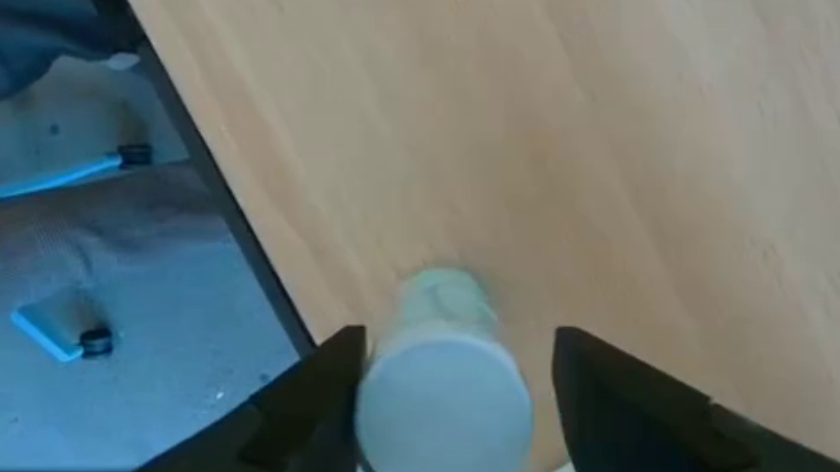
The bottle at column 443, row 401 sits 24 mm from the gripper's fingertips.
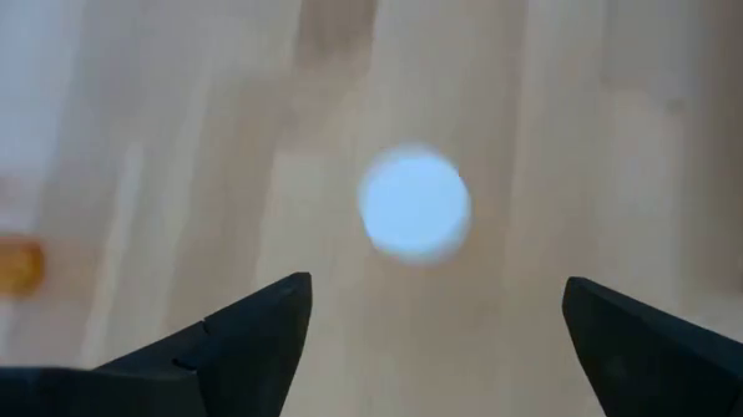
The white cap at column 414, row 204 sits 63 mm from the gripper's fingertips.
